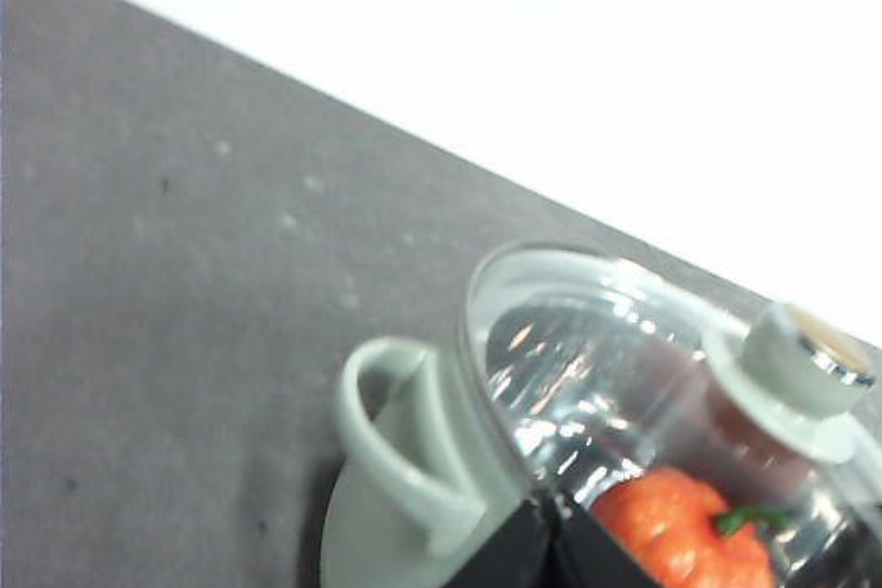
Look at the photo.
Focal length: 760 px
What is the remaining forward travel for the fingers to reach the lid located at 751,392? 13.3cm
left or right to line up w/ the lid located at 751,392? right
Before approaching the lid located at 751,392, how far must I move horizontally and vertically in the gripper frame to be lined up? 7.1cm right / 3.3cm down
